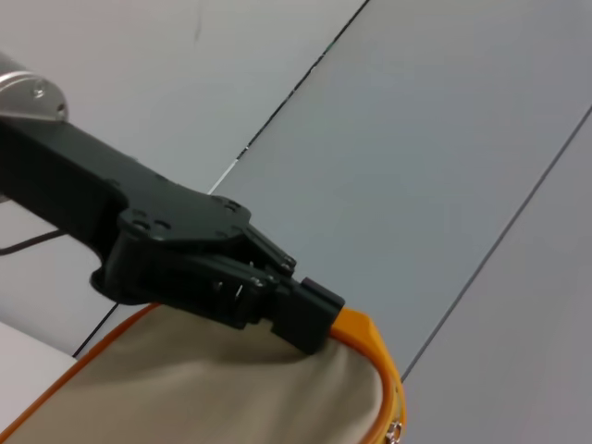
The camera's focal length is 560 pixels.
Operator: Does the point at (84, 106) appear closer to the camera than the point at (455, 412) in this picture? Write 1 for yes and 0 for no.
Robot: 0
Operator: Need depth of the point at (362, 262) from the camera. In mm, please.
Robot: 603 millimeters.
Operator: Give me the range from the camera to the point at (411, 309). In mm, please.
Robot: 549 millimeters.
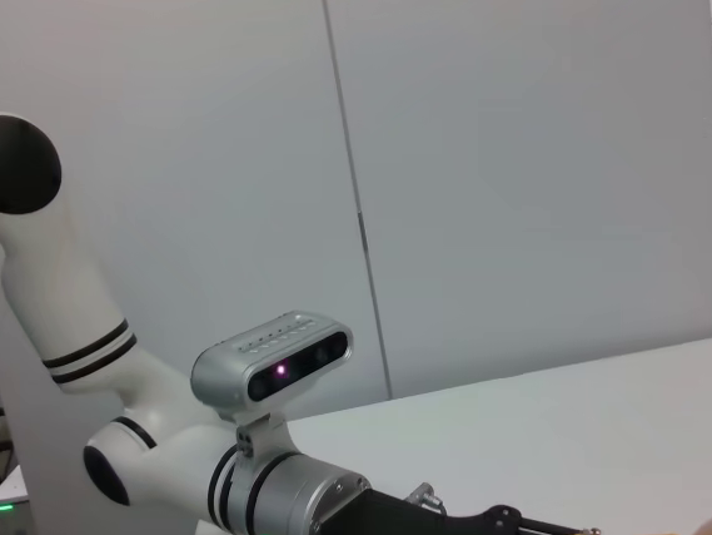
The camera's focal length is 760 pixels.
Operator: Does the point at (124, 172) appear closer to the camera than the point at (200, 504) in this picture? Write 1 for yes and 0 for no.
Robot: 0
Operator: Need depth of the point at (648, 232) from the camera. In mm, please.
Robot: 846 millimeters.
Operator: Give me the range from the camera to the point at (469, 99). In mm, please.
Robot: 807 millimeters.
